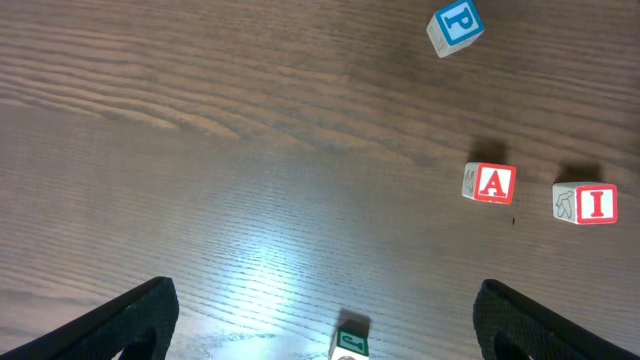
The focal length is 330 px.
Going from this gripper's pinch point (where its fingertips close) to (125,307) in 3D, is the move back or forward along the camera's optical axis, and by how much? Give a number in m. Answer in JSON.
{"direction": "back", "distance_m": 0.022}

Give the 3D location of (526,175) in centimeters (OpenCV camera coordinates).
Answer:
(17.7, -0.4, 28.0)

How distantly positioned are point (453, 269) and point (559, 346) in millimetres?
244

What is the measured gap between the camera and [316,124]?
29.4 centimetres

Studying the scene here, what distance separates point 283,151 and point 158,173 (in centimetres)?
12.4

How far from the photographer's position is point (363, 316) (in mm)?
302

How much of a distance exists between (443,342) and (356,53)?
27.4cm

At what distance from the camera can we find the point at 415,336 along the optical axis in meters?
0.298

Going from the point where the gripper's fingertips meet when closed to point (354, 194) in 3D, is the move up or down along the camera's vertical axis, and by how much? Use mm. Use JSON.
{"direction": "up", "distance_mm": 21}

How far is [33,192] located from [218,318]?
0.744 ft

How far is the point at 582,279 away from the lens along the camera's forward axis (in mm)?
281

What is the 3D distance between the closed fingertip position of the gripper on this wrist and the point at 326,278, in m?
0.215

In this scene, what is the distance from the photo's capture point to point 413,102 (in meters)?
0.285

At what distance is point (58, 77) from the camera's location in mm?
314

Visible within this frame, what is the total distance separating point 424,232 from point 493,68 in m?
0.154

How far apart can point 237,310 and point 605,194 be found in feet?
1.073

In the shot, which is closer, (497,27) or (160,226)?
(497,27)

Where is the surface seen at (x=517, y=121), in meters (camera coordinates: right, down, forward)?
(0.168, -0.051, 0.277)

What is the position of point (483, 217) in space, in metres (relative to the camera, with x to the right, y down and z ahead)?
(0.142, 0.033, 0.285)

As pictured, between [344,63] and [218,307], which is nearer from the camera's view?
[344,63]

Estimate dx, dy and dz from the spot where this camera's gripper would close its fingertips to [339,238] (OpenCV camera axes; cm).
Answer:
(1.7, 2.0, 20.4)

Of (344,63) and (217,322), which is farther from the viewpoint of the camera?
(217,322)

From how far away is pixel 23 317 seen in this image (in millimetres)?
335

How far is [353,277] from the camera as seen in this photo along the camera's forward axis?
300 millimetres

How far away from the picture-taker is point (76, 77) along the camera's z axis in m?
0.313
